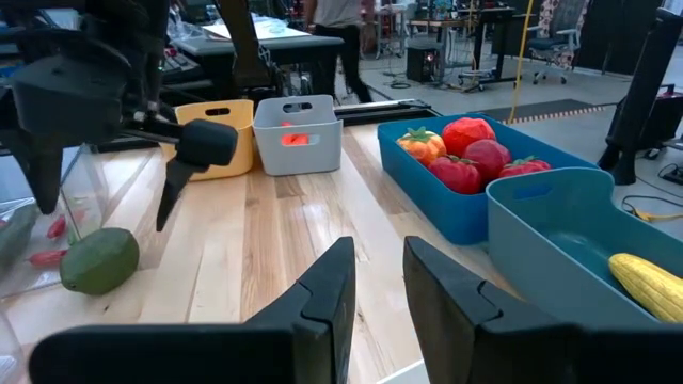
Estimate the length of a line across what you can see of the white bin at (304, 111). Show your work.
Actual size ≈ 12.5 cm
Edges: (256, 138), (340, 132)
Apparent size = √((340 - 256)² + (138 - 132)²) = 84 px
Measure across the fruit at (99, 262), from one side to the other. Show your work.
Actual size ≈ 5.7 cm
Edges: (83, 237), (114, 287)
Apparent size = √((114 - 83)² + (287 - 237)²) = 59 px
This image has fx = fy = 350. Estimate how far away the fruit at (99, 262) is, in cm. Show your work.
Distance from the camera = focal length · actual size / apparent size = 350 · 5.7 / 59 = 33.8 cm
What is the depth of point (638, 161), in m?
2.687
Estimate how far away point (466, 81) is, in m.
5.213
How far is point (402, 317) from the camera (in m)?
0.294
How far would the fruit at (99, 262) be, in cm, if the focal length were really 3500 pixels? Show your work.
Distance from the camera = focal length · actual size / apparent size = 3500 · 5.7 / 59 = 338.1 cm
